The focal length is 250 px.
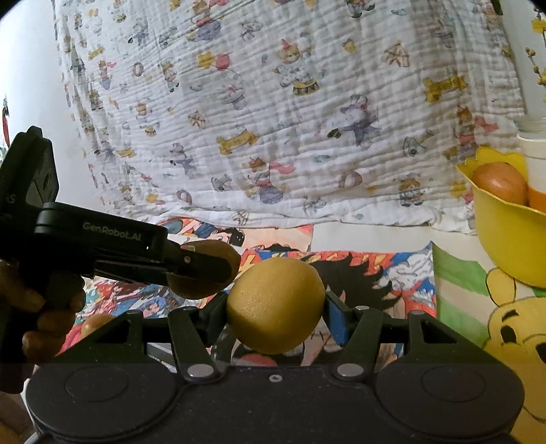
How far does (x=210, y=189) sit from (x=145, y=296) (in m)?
0.22

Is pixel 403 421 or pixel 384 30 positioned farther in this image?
pixel 384 30

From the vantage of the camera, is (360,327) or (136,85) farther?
(136,85)

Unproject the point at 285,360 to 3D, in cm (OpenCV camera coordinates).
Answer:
(0.8, 10.8, 20.2)

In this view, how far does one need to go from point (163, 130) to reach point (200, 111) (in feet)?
0.34

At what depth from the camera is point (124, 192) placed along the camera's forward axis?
56.1 centimetres

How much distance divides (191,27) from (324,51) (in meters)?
0.22

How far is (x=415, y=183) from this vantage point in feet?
1.02

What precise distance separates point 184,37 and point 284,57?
0.18 m

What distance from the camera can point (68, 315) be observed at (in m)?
0.12

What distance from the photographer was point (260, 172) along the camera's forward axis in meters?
0.39

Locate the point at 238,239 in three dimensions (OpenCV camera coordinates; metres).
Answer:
(-0.062, 0.006, 0.414)

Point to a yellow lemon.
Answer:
[273,297]

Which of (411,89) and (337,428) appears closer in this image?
(337,428)

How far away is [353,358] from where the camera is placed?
0.199 ft

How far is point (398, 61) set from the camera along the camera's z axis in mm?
226

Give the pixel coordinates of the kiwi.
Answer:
(208,248)

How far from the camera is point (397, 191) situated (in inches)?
13.09

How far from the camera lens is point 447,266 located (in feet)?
0.73
